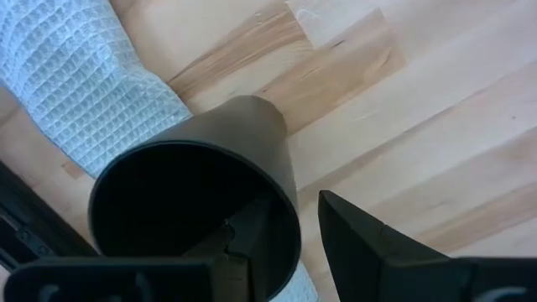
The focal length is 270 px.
Estimate depth: the grey cloth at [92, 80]. No need to be exact.
19 cm.
how far left or right do the fingers have to go to be in line with the grey cloth
No need to be exact.
Left 13 cm.
In the gripper frame, where vertically is the grey cloth compared with the gripper's line of pointing? No need to be exact.
Up 4 cm.
